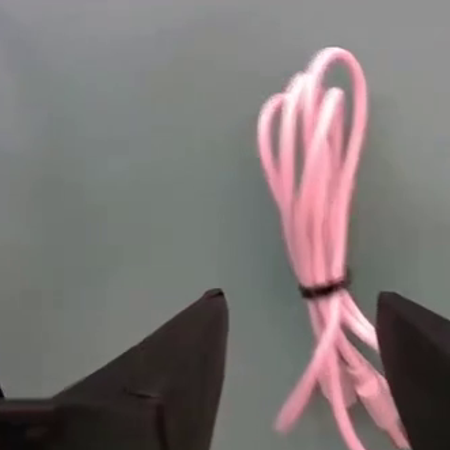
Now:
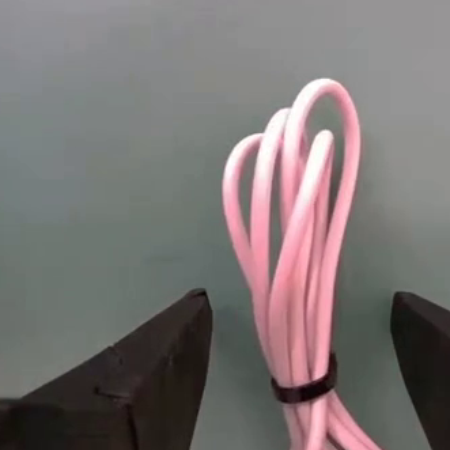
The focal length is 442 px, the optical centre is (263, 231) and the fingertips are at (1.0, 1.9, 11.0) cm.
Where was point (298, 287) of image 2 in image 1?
[317, 203]
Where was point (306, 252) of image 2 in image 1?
[324, 175]
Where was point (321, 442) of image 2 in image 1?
[336, 331]
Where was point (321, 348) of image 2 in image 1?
[337, 254]
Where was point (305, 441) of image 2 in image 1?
[323, 329]
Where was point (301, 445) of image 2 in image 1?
[320, 332]
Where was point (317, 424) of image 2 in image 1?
[333, 317]
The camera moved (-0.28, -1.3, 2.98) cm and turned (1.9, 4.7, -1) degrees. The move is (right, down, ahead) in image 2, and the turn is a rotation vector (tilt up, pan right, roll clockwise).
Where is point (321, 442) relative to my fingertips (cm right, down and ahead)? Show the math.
Match in image 1: (336, 331)
Lens distortion: small
Corrected for the turn = (336, 331) rotated by (-1.9, -4.7, 1) degrees = (298, 346)
Parallax in y = 346 − 442 = -96 px
Pixels from centre = 346 − 231 = 115 px
Depth = (focal length × move down − pixels from centre × move ahead) ÷ parallax = (442 × (-1.3) − 115 × 2.98) ÷ (-96) = (-574.6 − 342.7) ÷ (-96) = -917.3 ÷ (-96) = 9.6 cm
Right of the camera = (x − centre x) × depth ÷ focal length = (321 − 263) × 9.6 ÷ 442 = 1.3 cm
Down from the camera = (y − centre y) × depth ÷ focal length = (442 − 231) × 9.6 ÷ 442 = 4.6 cm
From the fingertips = (right, down, depth) − fingertips = (1.3, 4.6, 9.6) − (1.0, 1.9, 11.0) = (0.3, 2.7, -1.4) cm
Between the fingers? no
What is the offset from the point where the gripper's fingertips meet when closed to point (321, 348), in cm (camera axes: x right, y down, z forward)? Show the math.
Match in image 1: (337, 254)
Lens distortion: small
Corrected for the turn = (337, 254) rotated by (-1.9, -4.7, 1) degrees = (300, 269)
Parallax in y = 269 − 348 = -79 px
Pixels from centre = 269 − 231 = 38 px
Depth = (focal length × move down − pixels from centre × move ahead) ÷ parallax = (442 × (-1.3) − 38 × 2.98) ÷ (-79) = (-574.6 − 113.24) ÷ (-79) = -687.84 ÷ (-79) = 8.7 cm
Right of the camera = (x − centre x) × depth ÷ focal length = (321 − 263) × 8.7 ÷ 442 = 1.1 cm
Down from the camera = (y − centre y) × depth ÷ focal length = (348 − 231) × 8.7 ÷ 442 = 2.3 cm
From the fingertips = (right, down, depth) − fingertips = (1.1, 2.3, 8.7) − (1.0, 1.9, 11.0) = (0.1, 0.4, -2.3) cm
Between the fingers? yes
